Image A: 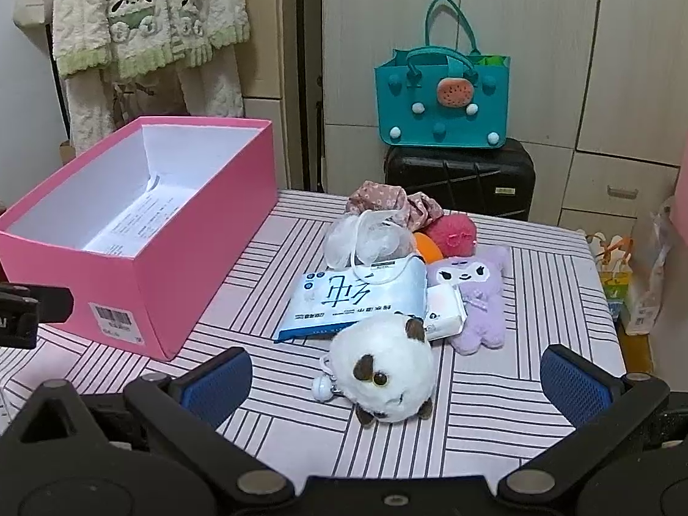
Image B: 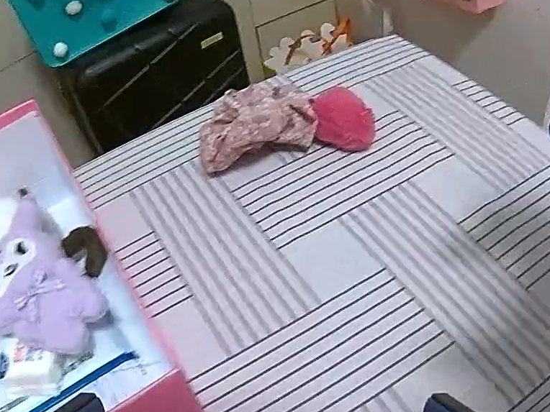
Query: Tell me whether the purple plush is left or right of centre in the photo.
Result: Left
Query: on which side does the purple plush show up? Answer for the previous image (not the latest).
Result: Right
